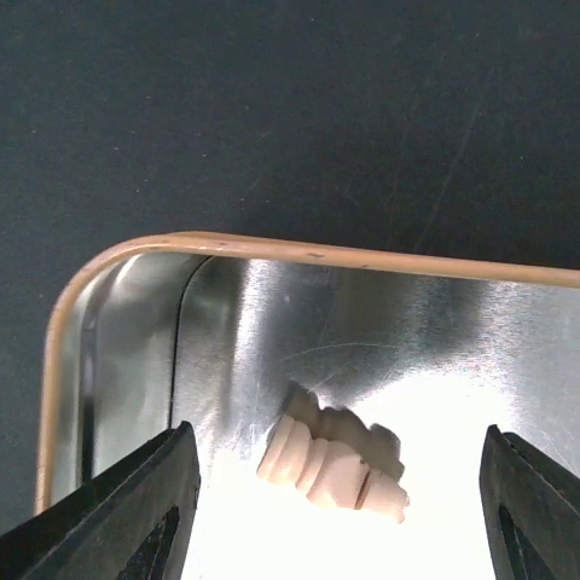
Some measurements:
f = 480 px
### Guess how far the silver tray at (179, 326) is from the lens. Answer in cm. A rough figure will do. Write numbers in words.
thirteen centimetres

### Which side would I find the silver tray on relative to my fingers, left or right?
left

